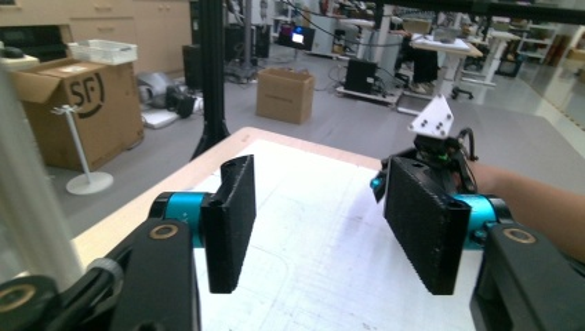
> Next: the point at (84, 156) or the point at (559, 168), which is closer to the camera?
point at (84, 156)
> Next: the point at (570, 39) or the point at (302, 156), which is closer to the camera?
point at (302, 156)
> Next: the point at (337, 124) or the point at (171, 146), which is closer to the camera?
point at (171, 146)
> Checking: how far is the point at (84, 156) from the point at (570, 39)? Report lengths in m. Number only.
6.47
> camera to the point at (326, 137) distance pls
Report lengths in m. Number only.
2.31
